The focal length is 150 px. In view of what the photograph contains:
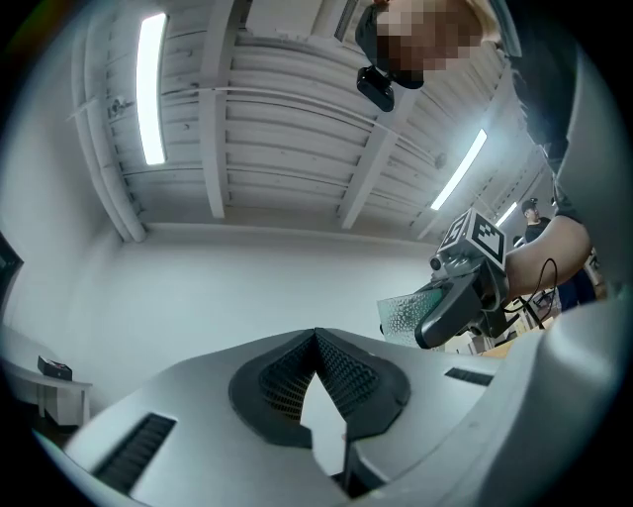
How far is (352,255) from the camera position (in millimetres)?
1874

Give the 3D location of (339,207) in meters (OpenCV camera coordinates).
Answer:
(0.355, -0.585, 2.005)

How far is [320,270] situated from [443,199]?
66.53 inches

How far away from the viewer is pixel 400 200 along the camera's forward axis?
6.632ft

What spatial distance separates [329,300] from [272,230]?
3.359 ft

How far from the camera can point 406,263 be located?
2.06 metres

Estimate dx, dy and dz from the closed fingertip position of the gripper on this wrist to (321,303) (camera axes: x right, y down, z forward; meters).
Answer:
(0.068, 0.469, 1.280)

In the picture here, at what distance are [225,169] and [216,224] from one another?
2.019 ft

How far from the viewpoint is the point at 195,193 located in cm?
152.1

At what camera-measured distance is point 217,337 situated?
967 mm

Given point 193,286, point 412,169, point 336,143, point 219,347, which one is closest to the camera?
point 219,347

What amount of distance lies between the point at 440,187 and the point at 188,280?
3.56 meters

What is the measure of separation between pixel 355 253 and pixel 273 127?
171.6 cm

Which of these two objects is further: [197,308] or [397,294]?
[397,294]

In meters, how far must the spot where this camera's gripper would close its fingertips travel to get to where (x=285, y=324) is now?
1.26

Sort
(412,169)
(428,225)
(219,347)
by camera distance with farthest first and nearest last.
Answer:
1. (428,225)
2. (412,169)
3. (219,347)

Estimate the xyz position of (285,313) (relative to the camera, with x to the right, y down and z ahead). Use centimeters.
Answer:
(-25.6, 56.8, 125.1)

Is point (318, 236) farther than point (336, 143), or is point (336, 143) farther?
point (318, 236)

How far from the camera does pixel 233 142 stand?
3.937 ft

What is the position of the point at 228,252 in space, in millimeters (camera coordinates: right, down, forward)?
(-915, 26, 1475)

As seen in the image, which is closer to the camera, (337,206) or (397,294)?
(397,294)

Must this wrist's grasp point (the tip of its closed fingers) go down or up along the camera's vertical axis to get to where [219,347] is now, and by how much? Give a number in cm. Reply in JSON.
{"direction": "down", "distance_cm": 71.2}

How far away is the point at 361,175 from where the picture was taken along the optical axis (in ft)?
4.98

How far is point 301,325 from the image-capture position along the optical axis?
1.22m

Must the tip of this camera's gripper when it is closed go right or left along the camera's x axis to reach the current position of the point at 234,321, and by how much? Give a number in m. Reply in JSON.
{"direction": "left", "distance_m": 0.670}

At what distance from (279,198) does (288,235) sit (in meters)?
0.48

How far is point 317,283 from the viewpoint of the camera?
151.6 cm
